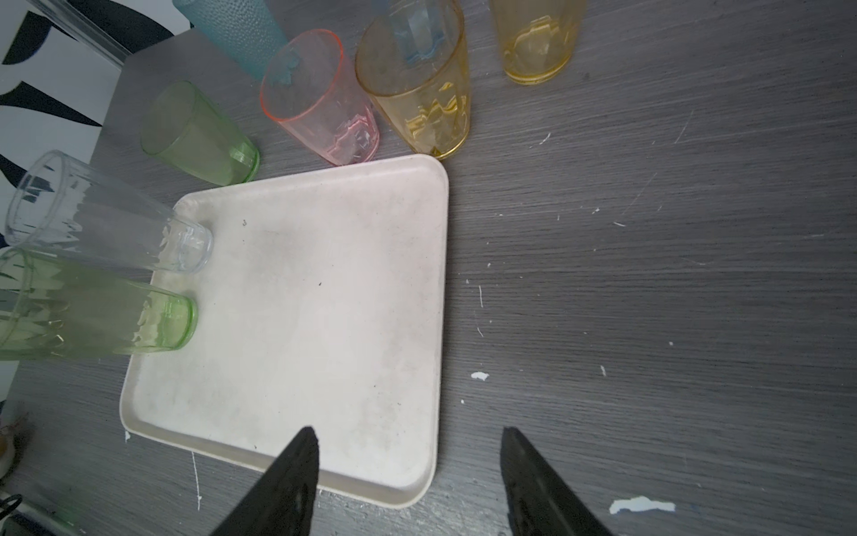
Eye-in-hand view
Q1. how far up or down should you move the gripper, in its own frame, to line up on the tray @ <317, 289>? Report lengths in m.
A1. You'd move 0.060 meters down.

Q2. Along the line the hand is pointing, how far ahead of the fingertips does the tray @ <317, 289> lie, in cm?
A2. I'd say 19.3 centimeters.

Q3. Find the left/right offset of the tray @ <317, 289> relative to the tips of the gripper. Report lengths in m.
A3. 0.099 meters left, more or less.

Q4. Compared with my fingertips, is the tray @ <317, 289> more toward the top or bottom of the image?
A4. The tray @ <317, 289> is closer to the top edge than the fingertips.

